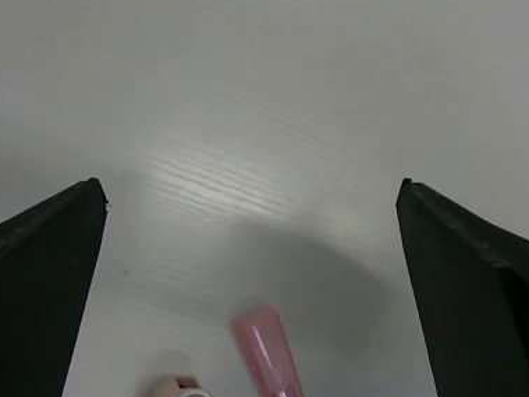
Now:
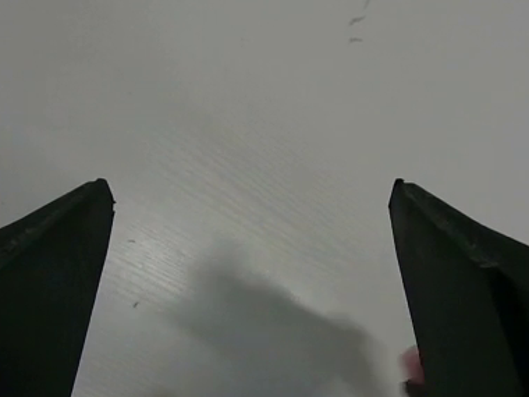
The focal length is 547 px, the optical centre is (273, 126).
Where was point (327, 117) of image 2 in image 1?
[312, 31]
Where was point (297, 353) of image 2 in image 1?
[312, 293]
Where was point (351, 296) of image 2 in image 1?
[364, 224]
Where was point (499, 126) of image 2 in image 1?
[516, 7]
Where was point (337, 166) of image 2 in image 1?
[331, 85]
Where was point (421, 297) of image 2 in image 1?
on the gripper
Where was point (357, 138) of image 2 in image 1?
[349, 50]
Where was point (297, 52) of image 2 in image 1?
out of view
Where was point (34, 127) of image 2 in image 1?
out of view
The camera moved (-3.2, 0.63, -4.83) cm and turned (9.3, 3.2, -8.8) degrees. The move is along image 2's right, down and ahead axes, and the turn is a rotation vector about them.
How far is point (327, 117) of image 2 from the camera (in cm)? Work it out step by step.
Same point in image 1: (312, 31)
Lens distortion: small
Without the rotation = (312, 31) rotated by (-9.3, -3.2, 8.8) degrees = (288, 125)
Parallax in x = 288 - 327 = -39 px
Pixels from centre = 288 - 273 = 15 px
Depth = (focal length * move right - pixels from centre * move ahead) / parallax = (547 * (-3.2) - 15 * (-4.83)) / (-39) = (-1750.4 - (-72.45)) / (-39) = -1677.95 / (-39) = 43.0 cm
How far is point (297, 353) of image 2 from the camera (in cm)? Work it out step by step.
Same point in image 1: (312, 293)
Lens distortion: small
Without the rotation = (312, 293) rotated by (-9.3, -3.2, 8.8) degrees = (248, 397)
Parallax in x = 248 - 297 = -49 px
Pixels from centre = 248 - 273 = -25 px
Depth = (focal length * move right - pixels from centre * move ahead) / parallax = (547 * (-3.2) - (-25) * (-4.83)) / (-49) = (-1750.4 - 120.75) / (-49) = -1871.15 / (-49) = 38.2 cm
